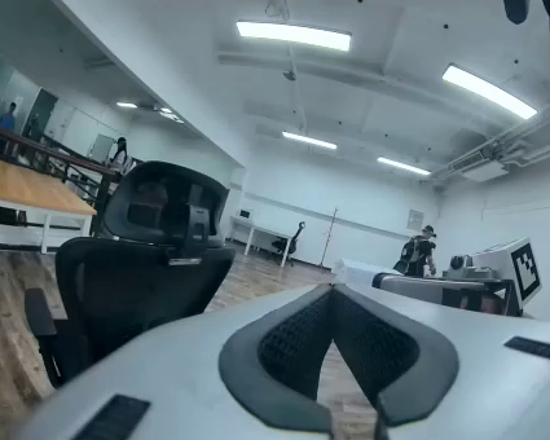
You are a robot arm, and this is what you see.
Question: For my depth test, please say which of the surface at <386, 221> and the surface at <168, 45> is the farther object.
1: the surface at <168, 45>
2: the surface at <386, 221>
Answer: 2

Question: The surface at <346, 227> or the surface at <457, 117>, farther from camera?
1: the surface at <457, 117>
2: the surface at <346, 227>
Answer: 2

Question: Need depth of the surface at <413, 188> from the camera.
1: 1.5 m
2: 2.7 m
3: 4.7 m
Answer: 3

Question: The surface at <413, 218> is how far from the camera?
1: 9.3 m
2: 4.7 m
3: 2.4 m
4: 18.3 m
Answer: 2

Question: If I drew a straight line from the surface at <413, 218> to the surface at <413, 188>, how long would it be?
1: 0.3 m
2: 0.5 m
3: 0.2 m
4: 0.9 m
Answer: 4

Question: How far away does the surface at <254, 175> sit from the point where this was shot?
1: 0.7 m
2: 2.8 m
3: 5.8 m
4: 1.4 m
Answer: 3

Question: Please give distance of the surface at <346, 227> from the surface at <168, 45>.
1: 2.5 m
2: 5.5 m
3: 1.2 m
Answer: 2

